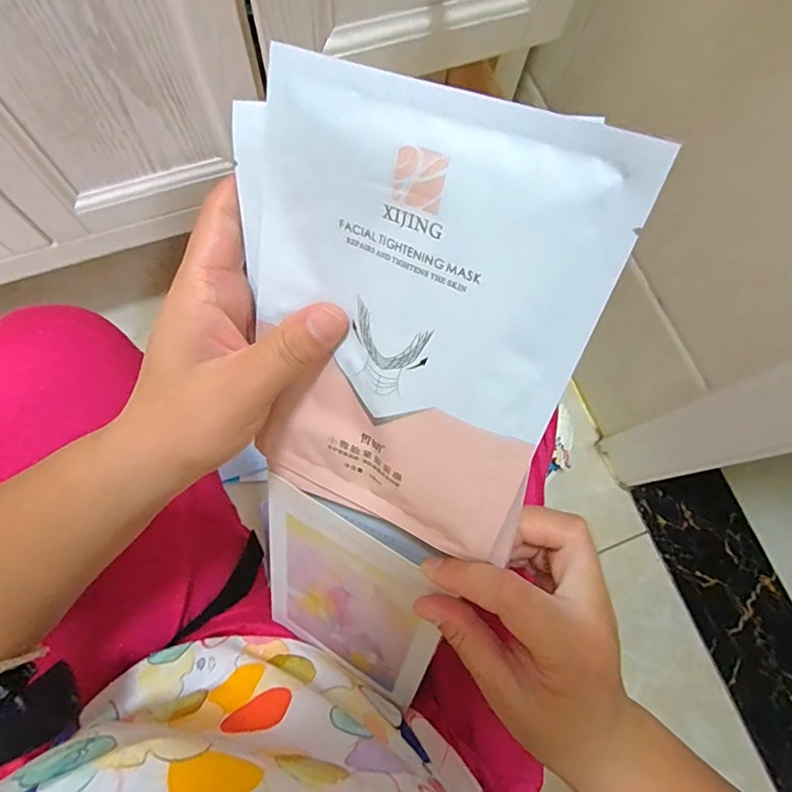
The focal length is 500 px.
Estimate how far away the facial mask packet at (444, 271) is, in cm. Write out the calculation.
Edge pixels: (548, 110), (447, 555)
Real span ≈ 17.2 cm
Apparent span = √((548 - 447)² + (555 - 110)²) = 456 px
Depth = focal length · real span / apparent span = 500 · 17.2 / 456 = 18.9 cm
